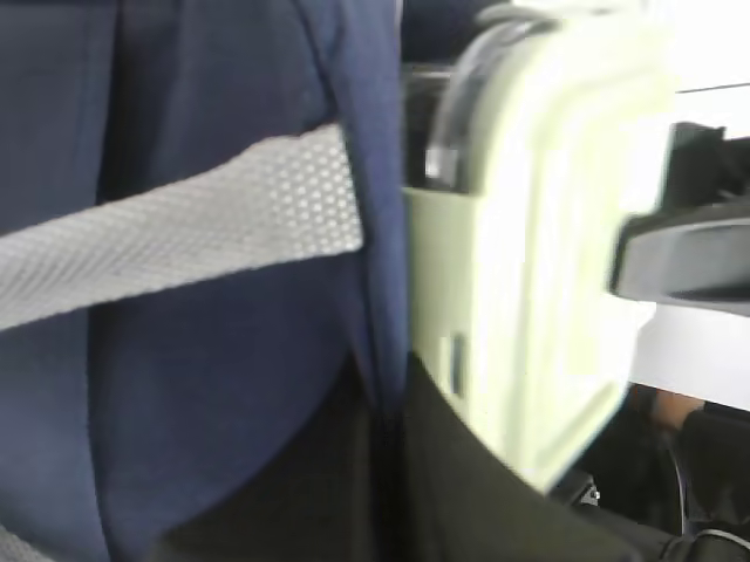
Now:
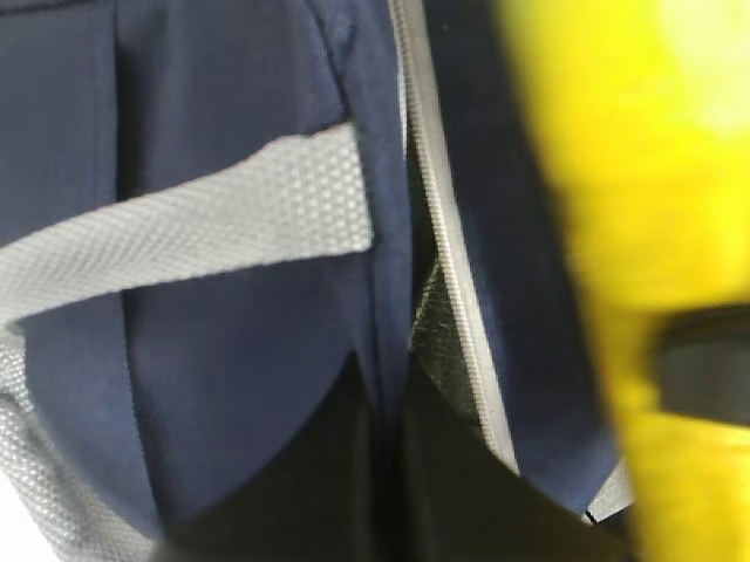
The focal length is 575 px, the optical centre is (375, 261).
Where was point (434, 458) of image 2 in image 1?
on the gripper
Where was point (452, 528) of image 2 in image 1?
on the gripper
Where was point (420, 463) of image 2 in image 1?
on the gripper
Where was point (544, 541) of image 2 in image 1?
on the gripper
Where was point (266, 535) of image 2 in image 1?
on the gripper
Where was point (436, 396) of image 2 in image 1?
on the gripper
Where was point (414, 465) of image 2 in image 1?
on the gripper
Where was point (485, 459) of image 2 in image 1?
on the gripper
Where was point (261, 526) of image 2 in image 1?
on the gripper
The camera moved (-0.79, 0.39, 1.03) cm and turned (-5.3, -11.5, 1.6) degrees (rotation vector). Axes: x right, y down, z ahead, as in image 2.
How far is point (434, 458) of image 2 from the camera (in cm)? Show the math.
In image 1: it moves with the camera, so can't triangulate
Estimated depth ≈ 7.8 cm
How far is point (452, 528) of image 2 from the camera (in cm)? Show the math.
In image 1: it moves with the camera, so can't triangulate
Estimated depth ≈ 6.0 cm
